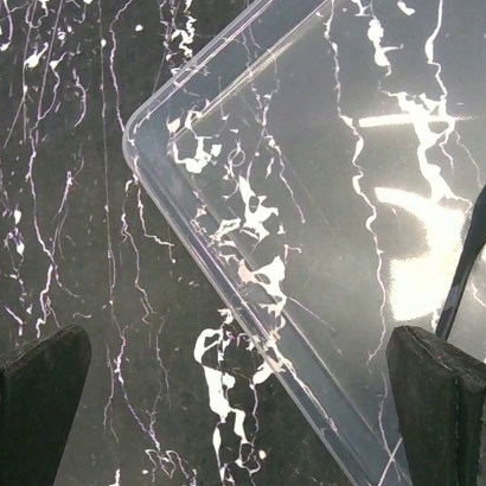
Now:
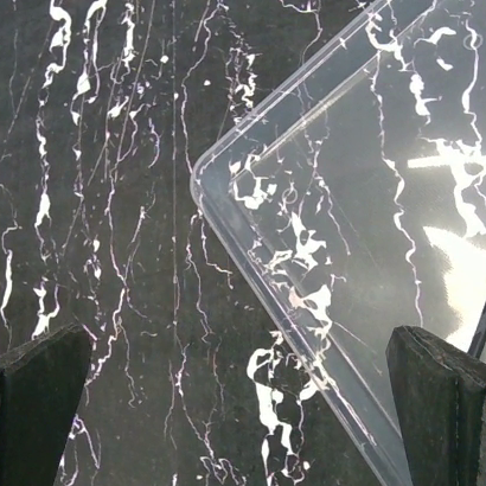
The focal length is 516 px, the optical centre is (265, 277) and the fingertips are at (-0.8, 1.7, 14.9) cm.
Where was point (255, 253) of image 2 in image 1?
[199, 222]
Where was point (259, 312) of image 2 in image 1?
[205, 288]
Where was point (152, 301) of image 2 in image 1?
[84, 279]
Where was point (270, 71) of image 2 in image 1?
[211, 15]
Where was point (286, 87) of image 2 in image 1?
[229, 32]
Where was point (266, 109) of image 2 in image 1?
[206, 58]
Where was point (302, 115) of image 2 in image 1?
[249, 66]
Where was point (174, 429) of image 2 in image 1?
[115, 420]
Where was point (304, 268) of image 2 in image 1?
[254, 238]
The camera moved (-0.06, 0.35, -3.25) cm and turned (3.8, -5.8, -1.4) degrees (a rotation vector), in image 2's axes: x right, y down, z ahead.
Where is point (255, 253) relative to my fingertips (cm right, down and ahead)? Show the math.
Same point in image 1: (199, 222)
Lens distortion: small
Without the rotation = (199, 222) rotated by (-3.8, 5.8, 1.4) degrees = (253, 256)
Disparity in y = 256 - 253 = 3 px, too small to triangulate
Depth ≈ 33.7 cm
Right of the camera = (x - centre x) × depth / focal length = (255 - 265) × 33.7 / 516 = -0.7 cm
Down from the camera = (y - centre y) × depth / focal length = (253 - 277) × 33.7 / 516 = -1.6 cm
Offset = (right, down, depth) - fingertips = (-0.7, -1.6, 33.7) - (-0.8, 1.7, 14.9) = (0.1, -3.3, 18.8) cm
If I closed now, would that point be between the fingertips? no
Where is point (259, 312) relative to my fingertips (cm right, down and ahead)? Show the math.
Same point in image 1: (205, 288)
Lens distortion: small
Without the rotation = (205, 288) rotated by (-3.8, 5.8, 1.4) degrees = (257, 321)
Disparity in y = 321 - 312 = 9 px, too small to triangulate
Depth ≈ 32.9 cm
Right of the camera = (x - centre x) × depth / focal length = (259 - 265) × 32.9 / 516 = -0.4 cm
Down from the camera = (y - centre y) × depth / focal length = (312 - 277) × 32.9 / 516 = 2.2 cm
Offset = (right, down, depth) - fingertips = (-0.4, 2.2, 32.9) - (-0.8, 1.7, 14.9) = (0.4, 0.5, 18.0) cm
If I closed now, would that point be between the fingertips? no
